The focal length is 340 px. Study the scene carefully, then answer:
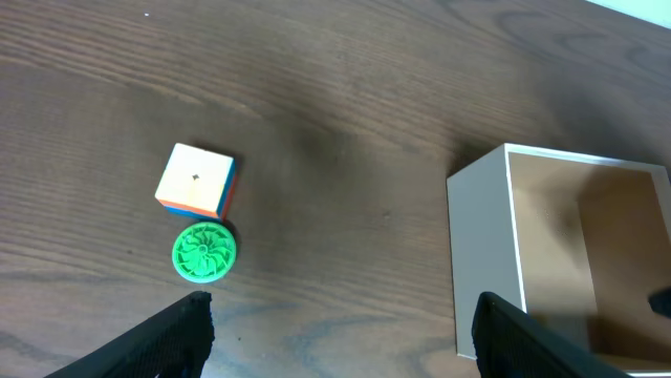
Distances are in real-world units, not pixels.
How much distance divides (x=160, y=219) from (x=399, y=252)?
9.22 inches

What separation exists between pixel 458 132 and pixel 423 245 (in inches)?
5.94

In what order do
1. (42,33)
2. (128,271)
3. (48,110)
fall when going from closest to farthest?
(128,271) < (48,110) < (42,33)

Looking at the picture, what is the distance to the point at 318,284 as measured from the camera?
0.327m

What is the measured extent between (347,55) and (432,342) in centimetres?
33.5

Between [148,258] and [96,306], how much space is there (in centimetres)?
5.2

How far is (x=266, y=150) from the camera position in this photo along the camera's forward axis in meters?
0.355

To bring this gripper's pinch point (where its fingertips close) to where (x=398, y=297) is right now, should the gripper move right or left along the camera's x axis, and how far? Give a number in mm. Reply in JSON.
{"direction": "right", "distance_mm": 61}

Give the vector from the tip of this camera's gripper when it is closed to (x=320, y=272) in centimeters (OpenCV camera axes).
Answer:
(-1.7, 4.7, 23.5)

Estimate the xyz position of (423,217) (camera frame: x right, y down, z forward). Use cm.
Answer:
(9.2, 3.1, 37.2)

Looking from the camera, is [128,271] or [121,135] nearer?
[128,271]

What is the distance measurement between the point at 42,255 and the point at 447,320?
37.2 centimetres

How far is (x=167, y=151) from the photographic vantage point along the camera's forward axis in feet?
1.087

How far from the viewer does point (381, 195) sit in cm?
36.9

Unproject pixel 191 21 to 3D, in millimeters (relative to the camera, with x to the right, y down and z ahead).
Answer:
(-166, -188, 380)

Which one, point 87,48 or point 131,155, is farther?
point 87,48

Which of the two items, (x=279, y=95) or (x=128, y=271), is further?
(x=279, y=95)

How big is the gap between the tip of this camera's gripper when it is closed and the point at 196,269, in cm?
22.4

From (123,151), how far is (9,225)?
104mm

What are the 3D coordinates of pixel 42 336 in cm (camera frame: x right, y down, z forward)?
(-23.4, 11.6, 26.7)

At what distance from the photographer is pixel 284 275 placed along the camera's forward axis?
12.68 inches

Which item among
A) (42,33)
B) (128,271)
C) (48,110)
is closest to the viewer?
(128,271)

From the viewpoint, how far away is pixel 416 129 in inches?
15.93

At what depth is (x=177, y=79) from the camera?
13.99 inches

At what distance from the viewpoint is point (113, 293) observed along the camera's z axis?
11.26 inches

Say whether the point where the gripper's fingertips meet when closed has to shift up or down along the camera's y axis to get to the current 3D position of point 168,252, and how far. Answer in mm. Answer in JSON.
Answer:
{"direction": "down", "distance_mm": 23}

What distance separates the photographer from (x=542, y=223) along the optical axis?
1.325ft
